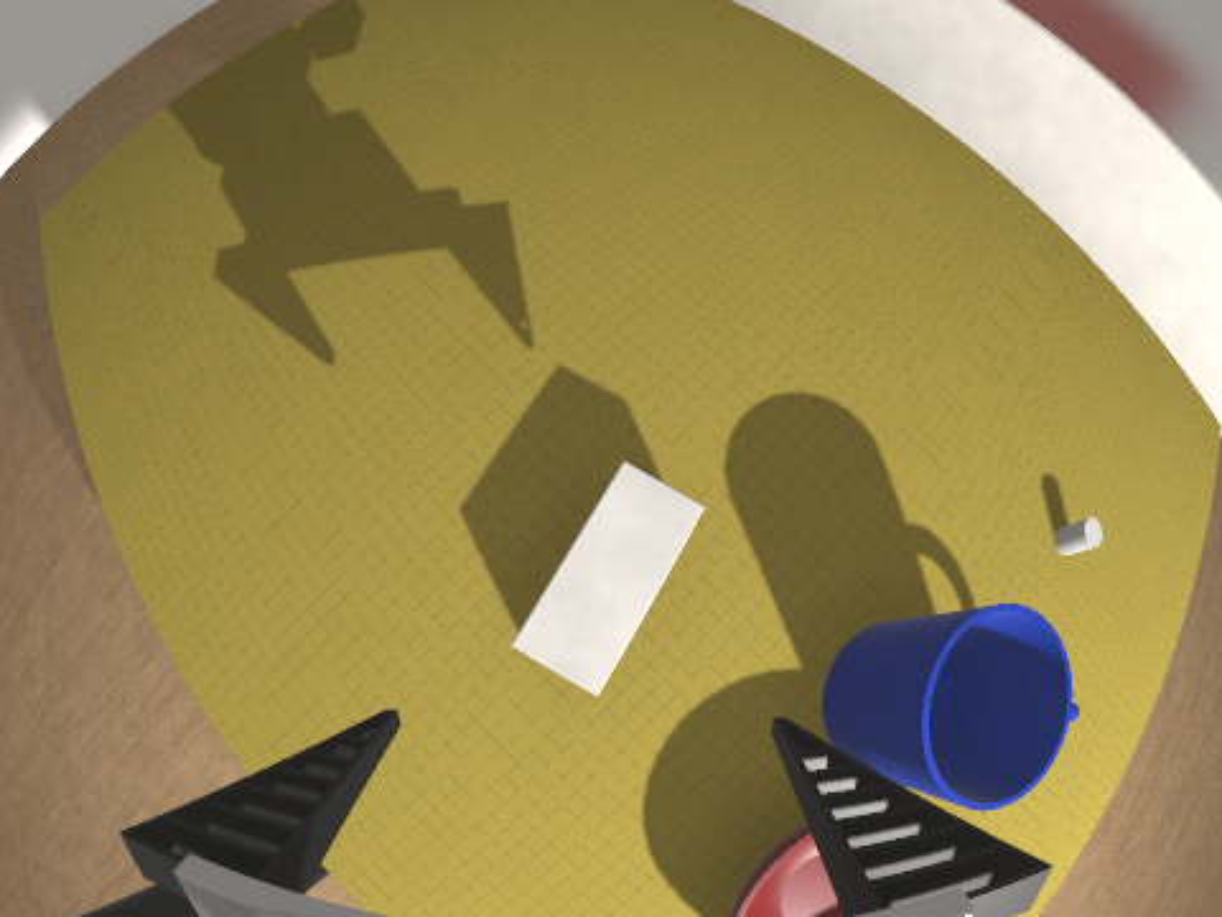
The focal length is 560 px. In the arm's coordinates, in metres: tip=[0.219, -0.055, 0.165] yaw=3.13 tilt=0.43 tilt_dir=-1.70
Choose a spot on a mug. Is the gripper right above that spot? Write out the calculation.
Mug: at (973, 706)
Going straight down, the gripper lands at: (584, 690)
Error right in the image ≈ 0.199 m
Error up in the image ≈ -0.023 m
Image right, in the arm's axes = (cos(yaw), sin(yaw)) = (cos(3.13), sin(3.13)) = (-1.000, 0.012)
Image up, in the arm's axes = (-sin(yaw), cos(yaw)) = (-0.012, -1.000)
Move = error right × image right + error up × image up = 0.199 × (-1.000, 0.012) + (-0.023) × (-0.012, -1.000) = (-0.199, 0.025) m
Goal = tip + move = (0.219, -0.055) + (-0.199, 0.025) = (0.020, -0.030) m
Distance to move = √((-0.199)² + 0.025²) = 0.201 m
Lined up (within 0.02 m)? 0.201 ≥ 0.02, so no
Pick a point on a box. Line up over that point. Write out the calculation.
Box: at (609, 579)
Going straight down, the gripper lands at: (584, 690)
Error right in the image ≈ 0.009 m
Error up in the image ≈ 0.049 m
Image right, in the arm's axes = (cos(yaw), sin(yaw)) = (cos(3.13), sin(3.13)) = (-1.000, 0.012)
Image up, in the arm's axes = (-sin(yaw), cos(yaw)) = (-0.012, -1.000)
Move = error right × image right + error up × image up = 0.009 × (-1.000, 0.012) + 0.049 × (-0.012, -1.000) = (-0.010, -0.049) m
Goal = tip + move = (0.219, -0.055) + (-0.010, -0.049) = (0.209, -0.104) m
Distance to move = √((-0.010)² + (-0.049)²) = 0.050 m
Lined up already (within 0.02 m)? 0.050 ≥ 0.02, so no
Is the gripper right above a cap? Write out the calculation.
Cap: at (1078, 536)
Going straight down, the gripper lands at: (584, 690)
Error right in the image ≈ 0.301 m
Error up in the image ≈ 0.065 m
Image right, in the arm's axes = (cos(yaw), sin(yaw)) = (cos(3.13), sin(3.13)) = (-1.000, 0.012)
Image up, in the arm's axes = (-sin(yaw), cos(yaw)) = (-0.012, -1.000)
Move = error right × image right + error up × image up = 0.301 × (-1.000, 0.012) + 0.065 × (-0.012, -1.000) = (-0.302, -0.061) m
Goal = tip + move = (0.219, -0.055) + (-0.302, -0.061) = (-0.083, -0.116) m
Distance to move = √((-0.302)² + (-0.061)²) = 0.308 m
Lined up (within 0.02 m)? 0.308 ≥ 0.02, so no
